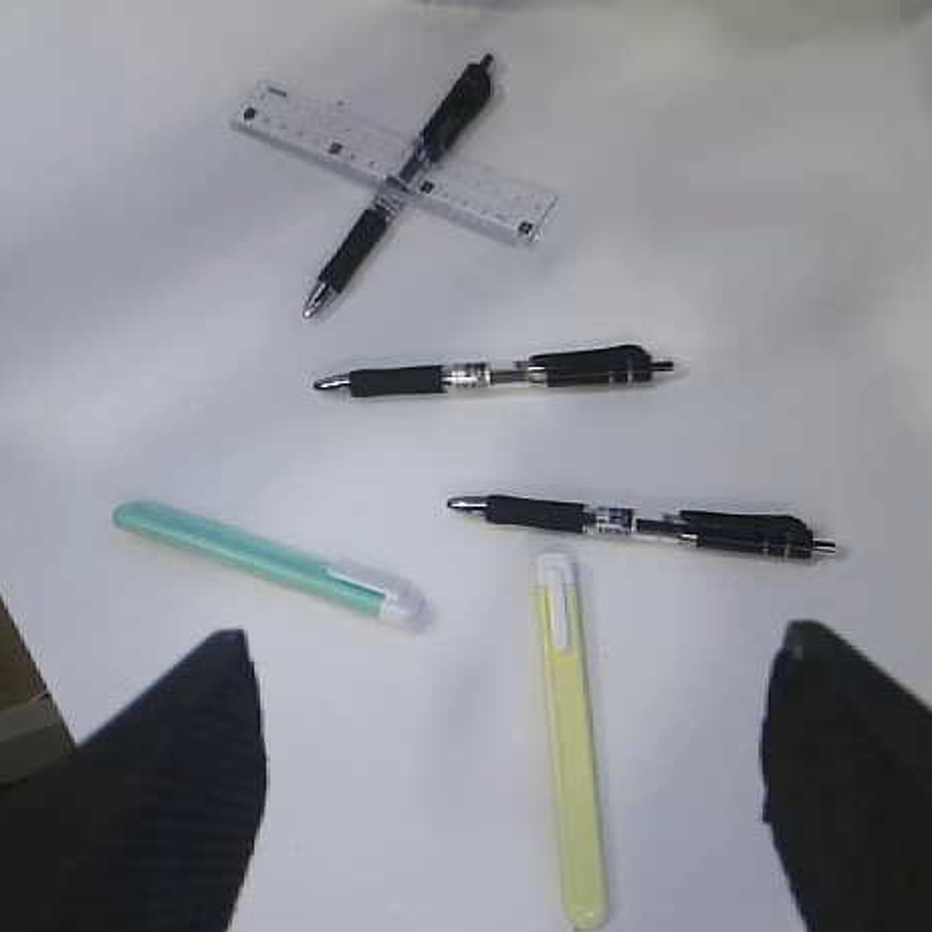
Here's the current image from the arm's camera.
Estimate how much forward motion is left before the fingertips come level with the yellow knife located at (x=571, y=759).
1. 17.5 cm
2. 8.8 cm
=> 1
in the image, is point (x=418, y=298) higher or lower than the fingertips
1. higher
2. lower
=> 1
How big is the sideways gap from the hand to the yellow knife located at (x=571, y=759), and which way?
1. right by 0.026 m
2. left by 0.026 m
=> 1
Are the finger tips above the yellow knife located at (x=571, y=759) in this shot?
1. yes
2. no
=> 1
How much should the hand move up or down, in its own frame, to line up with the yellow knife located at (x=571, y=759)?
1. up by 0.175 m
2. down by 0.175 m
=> 2
